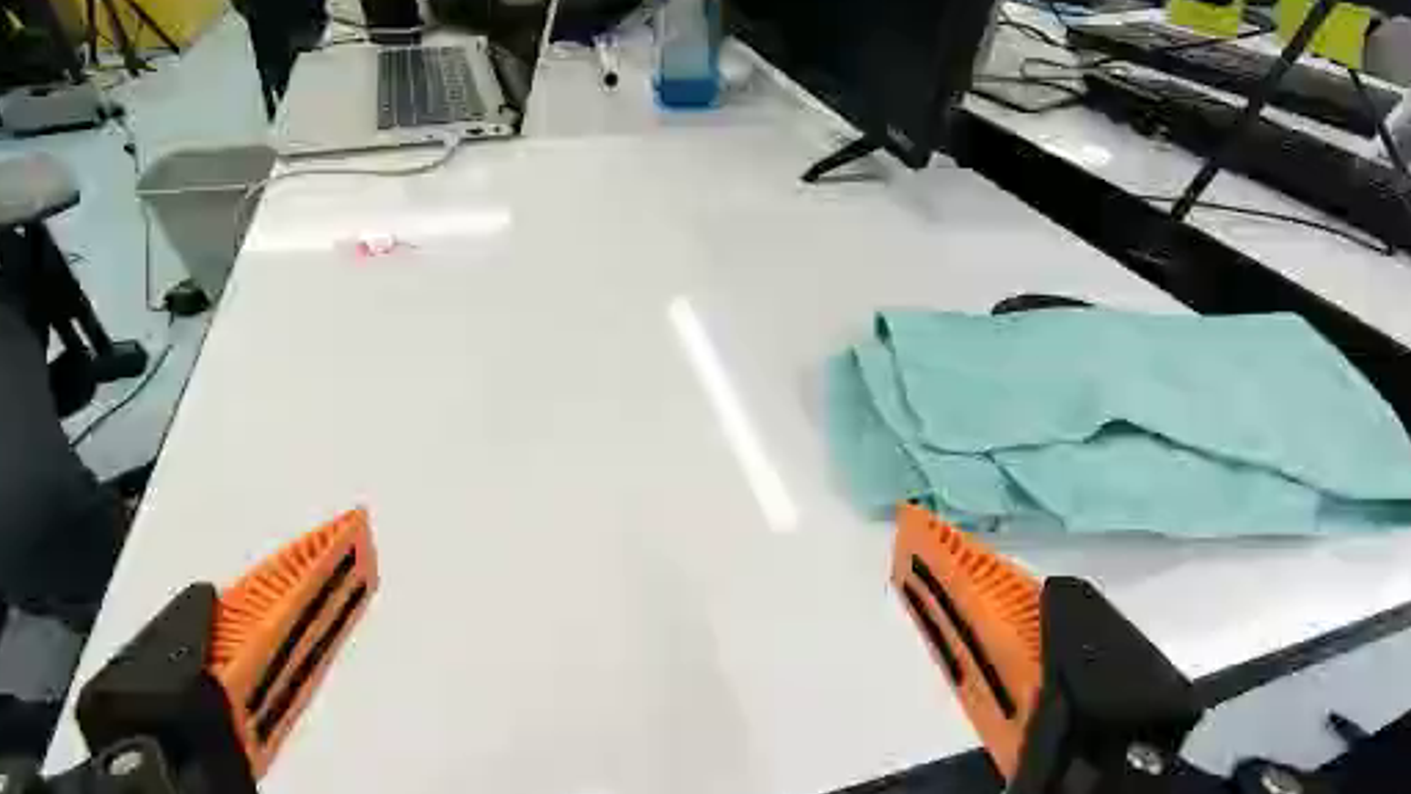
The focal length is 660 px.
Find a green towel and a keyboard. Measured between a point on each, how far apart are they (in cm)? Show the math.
Green towel: pixel (1189, 425), depth ≈ 28.7 cm
Keyboard: pixel (423, 81), depth ≈ 72.3 cm
Difference across the image ≈ 58.4 cm
Depth difference = 72.3 - 28.7 = 43.6 cm
Distance = √(difference across the image² + depth difference²) = √(58.4² + 43.6²) = 72.9 cm
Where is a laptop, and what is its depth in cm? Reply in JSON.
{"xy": [356, 95], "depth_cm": 69.0}
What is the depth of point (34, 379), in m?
0.658
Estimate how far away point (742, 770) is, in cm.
20.4
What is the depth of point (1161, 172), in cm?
56.4
